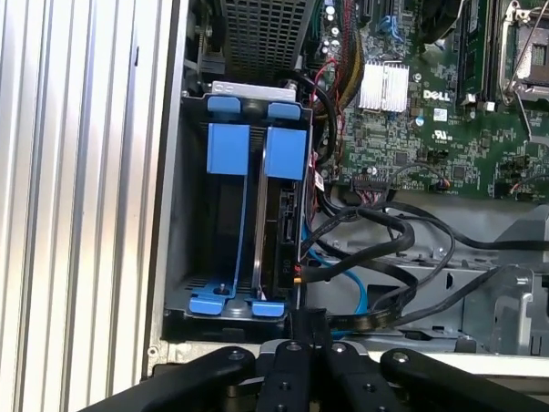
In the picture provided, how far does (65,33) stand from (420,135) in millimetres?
339

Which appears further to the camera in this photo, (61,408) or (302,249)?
(61,408)

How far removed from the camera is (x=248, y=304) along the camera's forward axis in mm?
197

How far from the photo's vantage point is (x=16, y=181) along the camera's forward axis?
31.7 centimetres

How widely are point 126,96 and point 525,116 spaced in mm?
372

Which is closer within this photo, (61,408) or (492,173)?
(61,408)

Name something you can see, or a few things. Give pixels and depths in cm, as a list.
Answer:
- disk (281, 221): 19.4 cm

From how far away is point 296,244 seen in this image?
0.633 ft

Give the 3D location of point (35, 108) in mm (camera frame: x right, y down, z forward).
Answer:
(-212, -86, 321)

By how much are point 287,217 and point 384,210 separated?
163mm

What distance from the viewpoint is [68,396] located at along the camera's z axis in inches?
12.24

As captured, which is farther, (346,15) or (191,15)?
(346,15)

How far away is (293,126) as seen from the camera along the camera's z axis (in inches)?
7.67

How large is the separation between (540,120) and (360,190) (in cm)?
19.9

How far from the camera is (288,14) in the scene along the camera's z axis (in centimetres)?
21.4

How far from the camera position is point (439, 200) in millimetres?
353

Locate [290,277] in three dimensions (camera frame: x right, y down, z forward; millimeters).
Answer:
(9, 38, 191)

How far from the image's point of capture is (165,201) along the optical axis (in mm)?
173
